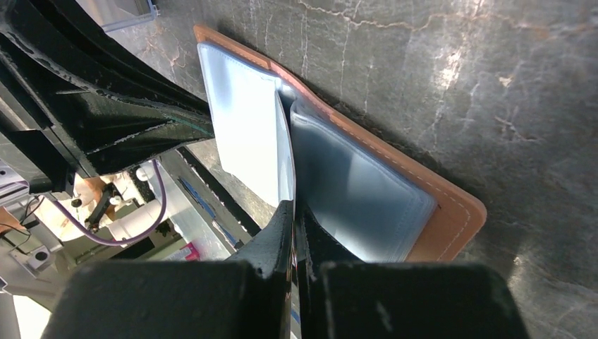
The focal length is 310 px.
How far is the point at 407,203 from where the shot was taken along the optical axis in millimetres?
98

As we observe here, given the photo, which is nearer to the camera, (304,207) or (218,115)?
(304,207)

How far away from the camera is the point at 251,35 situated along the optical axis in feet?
0.446

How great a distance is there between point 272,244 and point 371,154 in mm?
46

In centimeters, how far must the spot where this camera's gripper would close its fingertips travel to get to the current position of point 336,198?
2.9

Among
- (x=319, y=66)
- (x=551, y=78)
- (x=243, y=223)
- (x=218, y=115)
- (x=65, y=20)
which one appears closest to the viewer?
(x=551, y=78)

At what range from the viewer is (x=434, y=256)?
0.104 m

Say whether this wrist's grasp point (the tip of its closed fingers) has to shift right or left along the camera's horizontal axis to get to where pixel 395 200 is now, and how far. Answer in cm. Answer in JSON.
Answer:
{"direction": "right", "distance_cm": 3.4}

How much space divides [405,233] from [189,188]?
36.5 cm

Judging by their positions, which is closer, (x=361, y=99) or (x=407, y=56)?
(x=407, y=56)

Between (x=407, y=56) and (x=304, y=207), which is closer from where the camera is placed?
(x=407, y=56)

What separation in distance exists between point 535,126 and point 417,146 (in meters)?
0.032

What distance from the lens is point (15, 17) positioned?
106 mm

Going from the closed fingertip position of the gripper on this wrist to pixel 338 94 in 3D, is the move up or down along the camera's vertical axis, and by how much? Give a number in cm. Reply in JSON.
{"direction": "up", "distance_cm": 4.5}

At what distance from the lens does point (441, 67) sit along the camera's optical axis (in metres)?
0.077

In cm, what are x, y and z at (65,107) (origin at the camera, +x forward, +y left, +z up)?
(14.3, 11.0, 3.0)

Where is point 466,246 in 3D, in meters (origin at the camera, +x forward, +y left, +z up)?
(0.097, -0.054, -0.024)

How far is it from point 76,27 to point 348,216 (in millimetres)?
149

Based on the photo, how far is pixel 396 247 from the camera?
111mm

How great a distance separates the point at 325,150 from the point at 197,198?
0.327 meters

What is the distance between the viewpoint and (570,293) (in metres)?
0.078

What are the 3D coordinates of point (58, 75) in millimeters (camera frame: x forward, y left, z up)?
(132, 105, 41)

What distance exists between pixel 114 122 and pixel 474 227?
7.02 inches

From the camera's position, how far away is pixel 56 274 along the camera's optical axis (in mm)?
882

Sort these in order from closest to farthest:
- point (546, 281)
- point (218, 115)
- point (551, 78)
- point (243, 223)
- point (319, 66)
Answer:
1. point (551, 78)
2. point (546, 281)
3. point (319, 66)
4. point (218, 115)
5. point (243, 223)

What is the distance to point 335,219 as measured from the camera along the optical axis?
134 millimetres

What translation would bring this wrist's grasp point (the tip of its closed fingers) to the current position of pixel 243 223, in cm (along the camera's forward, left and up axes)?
(15.6, 5.3, -3.6)
